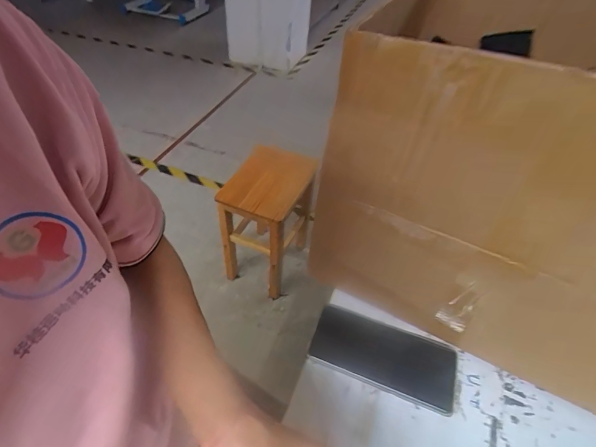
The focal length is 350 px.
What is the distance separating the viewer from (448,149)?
0.292m

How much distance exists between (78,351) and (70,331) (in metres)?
0.014

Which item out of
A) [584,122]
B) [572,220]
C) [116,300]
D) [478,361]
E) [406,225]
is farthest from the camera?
[478,361]

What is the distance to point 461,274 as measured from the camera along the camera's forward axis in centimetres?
35.8

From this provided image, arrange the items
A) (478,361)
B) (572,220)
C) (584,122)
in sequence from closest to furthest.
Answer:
(584,122) → (572,220) → (478,361)

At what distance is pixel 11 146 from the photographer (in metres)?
0.150

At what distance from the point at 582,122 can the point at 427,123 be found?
93 millimetres

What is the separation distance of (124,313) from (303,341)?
1.079 metres

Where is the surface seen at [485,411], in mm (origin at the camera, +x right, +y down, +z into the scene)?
(200, 203, 396)

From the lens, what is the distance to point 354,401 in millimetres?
388

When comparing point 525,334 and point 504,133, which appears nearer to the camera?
point 504,133

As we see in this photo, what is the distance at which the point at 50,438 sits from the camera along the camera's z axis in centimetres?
17.8

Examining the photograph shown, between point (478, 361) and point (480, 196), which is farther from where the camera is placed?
point (478, 361)

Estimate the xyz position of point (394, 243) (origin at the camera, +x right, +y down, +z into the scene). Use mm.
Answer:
(99, 21, 377)

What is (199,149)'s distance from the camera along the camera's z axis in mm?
2248

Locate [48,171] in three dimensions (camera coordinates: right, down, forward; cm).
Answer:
(-12.5, -2.6, 16.3)

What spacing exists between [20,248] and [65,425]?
4.16 inches

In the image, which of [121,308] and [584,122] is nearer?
[121,308]

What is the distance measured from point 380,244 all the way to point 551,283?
5.78 inches

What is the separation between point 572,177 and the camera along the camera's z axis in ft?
0.887

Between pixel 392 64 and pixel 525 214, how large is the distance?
162mm

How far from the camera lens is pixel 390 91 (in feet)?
0.902

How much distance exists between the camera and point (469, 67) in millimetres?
247
